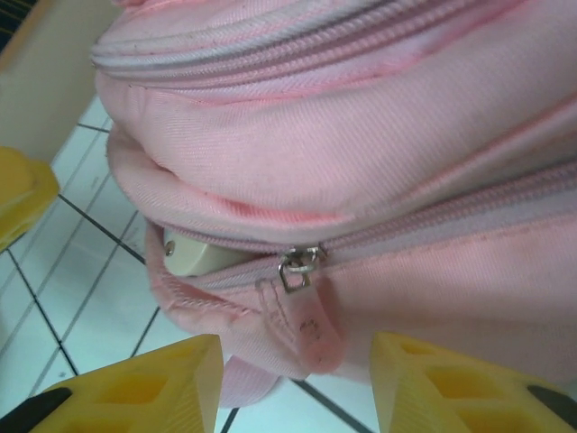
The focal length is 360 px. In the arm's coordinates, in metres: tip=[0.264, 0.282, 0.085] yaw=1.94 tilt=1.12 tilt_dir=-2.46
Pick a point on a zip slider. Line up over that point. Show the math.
Zip slider: pixel (311, 320)
Where the gripper would land: (315, 357)
Gap right in the picture: about 0.002 m
Gap up in the picture: about 0.010 m
Picture right, in the arm's axes = (cos(yaw), sin(yaw)) = (cos(1.94), sin(1.94)) = (-0.361, 0.933)
Picture up, in the arm's axes = (-sin(yaw), cos(yaw)) = (-0.933, -0.361)
Move = gap right * picture right + gap up * picture up = 0.002 * (-0.361, 0.933) + 0.010 * (-0.933, -0.361) = (-0.010, -0.002) m
Target = tip + move = (0.264, 0.282) + (-0.010, -0.002) = (0.254, 0.280) m
Distance to move = sqrt((-0.010)^2 + (-0.002)^2) = 0.010 m
Lined up already (within 0.02 m)? 0.010 < 0.02, so yes
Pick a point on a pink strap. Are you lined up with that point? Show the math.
Pink strap: pixel (247, 383)
Where the gripper would land: (315, 357)
Gap right in the picture: about -0.070 m
Gap up in the picture: about 0.006 m (as if seen from straight overhead; perspective puts the point's pixel below the landing spot)
Picture right, in the arm's axes = (cos(yaw), sin(yaw)) = (cos(1.94), sin(1.94)) = (-0.361, 0.933)
Picture up, in the arm's axes = (-sin(yaw), cos(yaw)) = (-0.933, -0.361)
Move = gap right * picture right + gap up * picture up = -0.070 * (-0.361, 0.933) + 0.006 * (-0.933, -0.361) = (0.020, -0.067) m
Target = tip + move = (0.264, 0.282) + (0.020, -0.067) = (0.284, 0.215) m
Distance to move = sqrt(0.020^2 + (-0.067)^2) = 0.070 m
Lined up (within 0.02 m)? 0.070 >= 0.02, so no
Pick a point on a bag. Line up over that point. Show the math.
Bag: pixel (380, 146)
Where the gripper would land: (315, 357)
Gap right in the picture: about 0.037 m
Gap up in the picture: about 0.035 m
Picture right, in the arm's axes = (cos(yaw), sin(yaw)) = (cos(1.94), sin(1.94)) = (-0.361, 0.933)
Picture up, in the arm's axes = (-sin(yaw), cos(yaw)) = (-0.933, -0.361)
Move = gap right * picture right + gap up * picture up = 0.037 * (-0.361, 0.933) + 0.035 * (-0.933, -0.361) = (-0.046, 0.022) m
Target = tip + move = (0.264, 0.282) + (-0.046, 0.022) = (0.218, 0.304) m
Distance to move = sqrt((-0.046)^2 + 0.022^2) = 0.051 m
Lined up already (within 0.02 m)? 0.051 >= 0.02, so no
